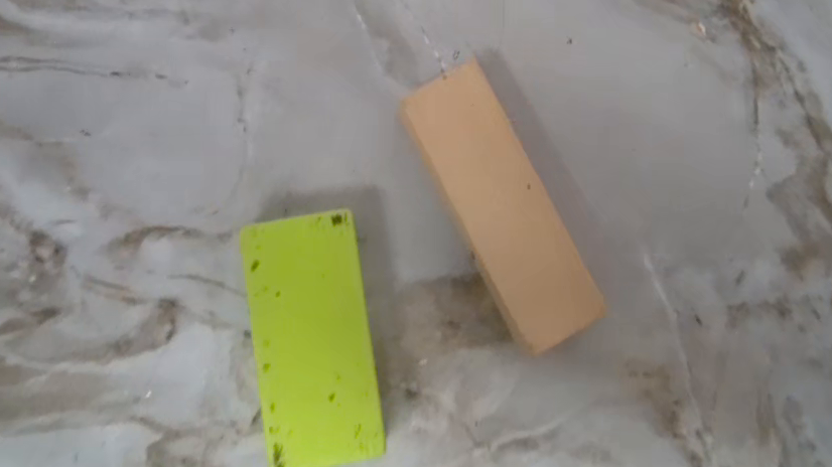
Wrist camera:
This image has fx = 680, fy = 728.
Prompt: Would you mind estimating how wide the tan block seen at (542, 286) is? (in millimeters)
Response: 25 millimeters

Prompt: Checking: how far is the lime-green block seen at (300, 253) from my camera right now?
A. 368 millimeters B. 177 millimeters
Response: B. 177 millimeters

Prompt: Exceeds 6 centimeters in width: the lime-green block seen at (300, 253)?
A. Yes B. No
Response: B. No

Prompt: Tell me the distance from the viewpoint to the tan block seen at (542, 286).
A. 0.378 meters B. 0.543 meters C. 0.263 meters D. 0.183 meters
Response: D. 0.183 meters

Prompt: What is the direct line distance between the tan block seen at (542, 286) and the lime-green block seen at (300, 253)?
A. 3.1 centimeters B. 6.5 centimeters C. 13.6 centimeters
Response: B. 6.5 centimeters

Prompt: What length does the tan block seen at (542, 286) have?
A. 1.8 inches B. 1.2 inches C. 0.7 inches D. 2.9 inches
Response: D. 2.9 inches

